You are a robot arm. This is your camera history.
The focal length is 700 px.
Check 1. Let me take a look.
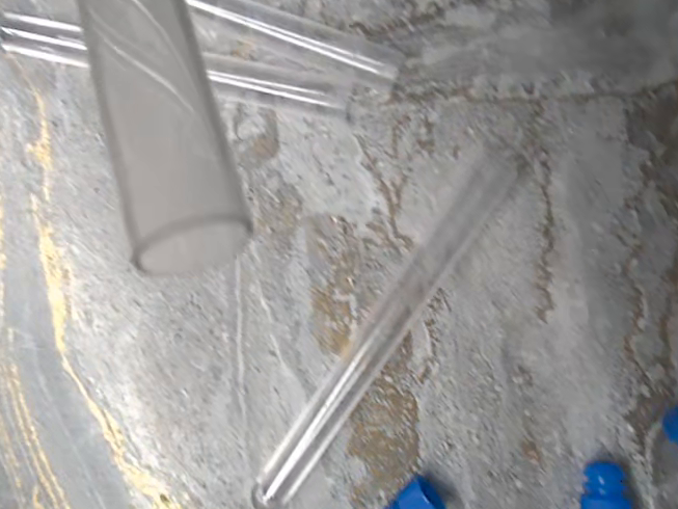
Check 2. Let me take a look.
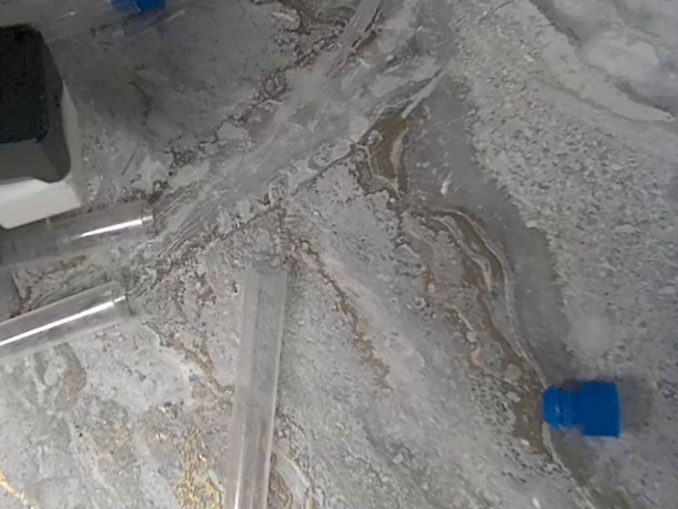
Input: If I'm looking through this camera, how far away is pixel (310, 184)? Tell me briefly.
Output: Maybe 10.4 in.
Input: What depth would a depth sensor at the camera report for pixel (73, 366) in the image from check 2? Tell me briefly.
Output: Looks like 10.2 in.
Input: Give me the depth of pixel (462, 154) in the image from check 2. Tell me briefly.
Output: Looks like 10.3 in.
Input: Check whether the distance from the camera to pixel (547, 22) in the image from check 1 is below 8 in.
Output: No
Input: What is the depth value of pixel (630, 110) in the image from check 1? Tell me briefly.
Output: 10.4 in or so.
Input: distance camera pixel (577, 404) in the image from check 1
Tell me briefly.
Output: Approximately 10.5 in.
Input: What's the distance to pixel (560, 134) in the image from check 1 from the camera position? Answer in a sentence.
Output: That's 10.4 in.
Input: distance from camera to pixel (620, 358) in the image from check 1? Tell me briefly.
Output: Approximately 10.4 in.
